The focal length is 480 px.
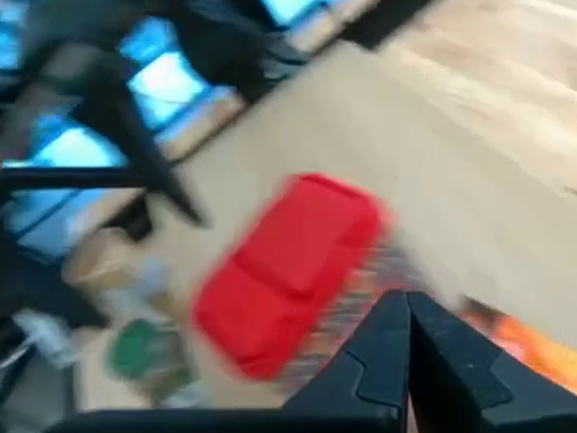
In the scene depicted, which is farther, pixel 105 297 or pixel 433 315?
pixel 105 297

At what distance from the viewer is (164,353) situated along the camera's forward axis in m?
0.37

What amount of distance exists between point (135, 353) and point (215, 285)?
24.0 centimetres

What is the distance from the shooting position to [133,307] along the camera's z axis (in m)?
0.48

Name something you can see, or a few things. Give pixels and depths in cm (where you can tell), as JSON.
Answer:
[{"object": "orange packet", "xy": [558, 370]}, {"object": "red tin", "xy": [288, 269], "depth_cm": 14.2}]

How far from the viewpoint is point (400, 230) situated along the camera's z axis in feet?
0.77

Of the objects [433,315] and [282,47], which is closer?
[433,315]

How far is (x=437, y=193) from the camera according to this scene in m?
0.23

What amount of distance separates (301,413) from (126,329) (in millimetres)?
376

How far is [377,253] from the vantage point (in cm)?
14.2

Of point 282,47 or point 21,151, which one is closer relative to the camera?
point 21,151

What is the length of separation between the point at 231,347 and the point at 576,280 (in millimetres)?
135

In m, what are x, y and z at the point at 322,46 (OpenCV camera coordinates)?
(0.051, -0.247, 0.689)

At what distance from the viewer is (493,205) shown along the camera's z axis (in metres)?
0.21

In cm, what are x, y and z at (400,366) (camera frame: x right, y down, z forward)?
(1.6, 2.2, 6.6)

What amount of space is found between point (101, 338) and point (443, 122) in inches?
19.16

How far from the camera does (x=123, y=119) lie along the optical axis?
0.654ft

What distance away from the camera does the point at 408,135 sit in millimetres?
268
